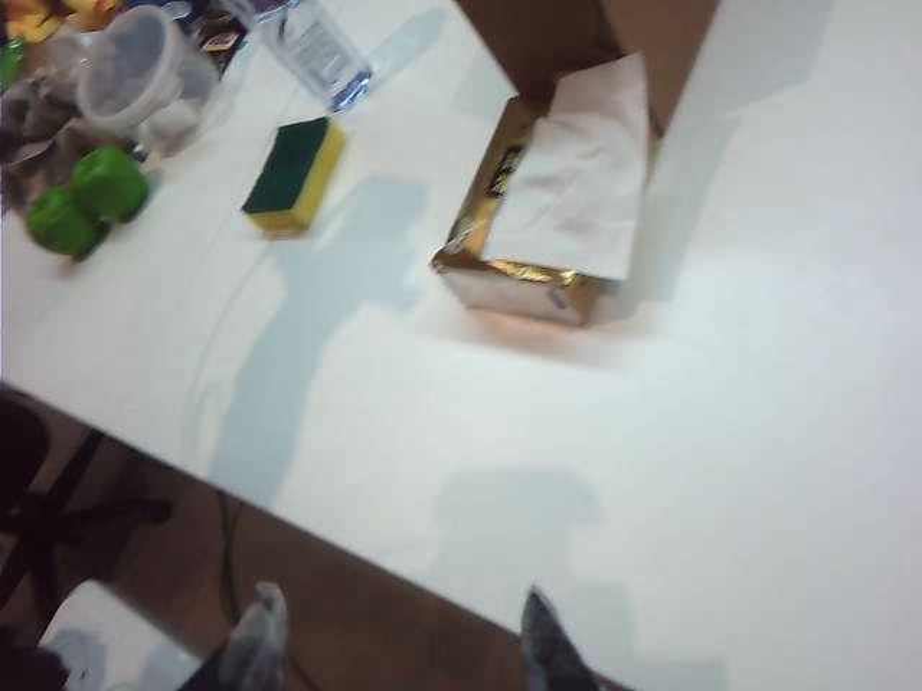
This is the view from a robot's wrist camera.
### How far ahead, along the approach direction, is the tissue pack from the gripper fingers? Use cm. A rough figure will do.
27 cm

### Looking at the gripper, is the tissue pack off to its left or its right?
Right

